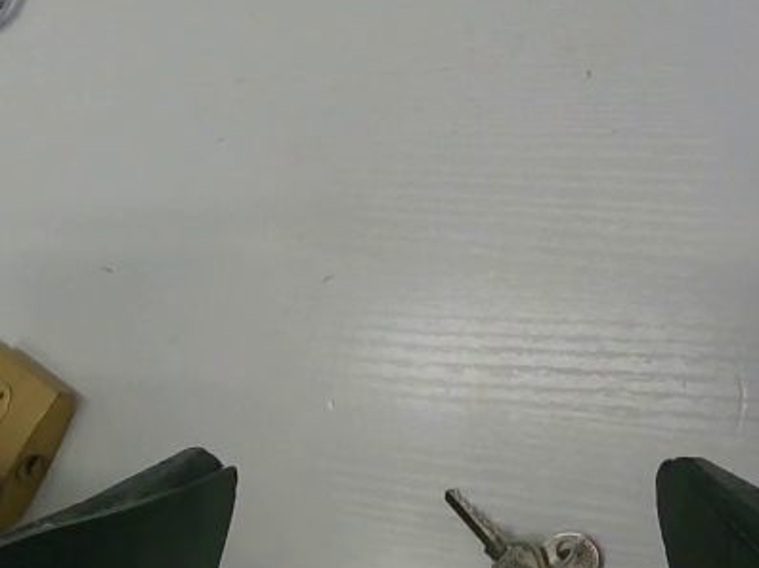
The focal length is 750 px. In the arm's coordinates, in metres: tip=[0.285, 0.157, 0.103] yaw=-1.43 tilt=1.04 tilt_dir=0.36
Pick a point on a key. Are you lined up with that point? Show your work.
Key: pixel (570, 551)
Spot straight below the gripper: (552, 470)
Offset right in the picture ≈ 0.007 m
Offset up in the picture ≈ -0.024 m
Picture right, in the arm's axes = (cos(yaw), sin(yaw)) = (cos(-1.43), sin(-1.43)) = (0.140, -0.990)
Picture up, in the arm's axes = (-sin(yaw), cos(yaw)) = (0.990, 0.140)
Move = offset right * picture right + offset up * picture up = 0.007 * (0.140, -0.990) + (-0.024) * (0.990, 0.140) = (-0.023, -0.010) m
New position = tip + move = (0.285, 0.157) + (-0.023, -0.010) = (0.262, 0.147) m
Length of the move = sqrt((-0.023)^2 + (-0.010)^2) = 0.025 m
Lined up (within 0.02 m)? 0.025 >= 0.02, so no
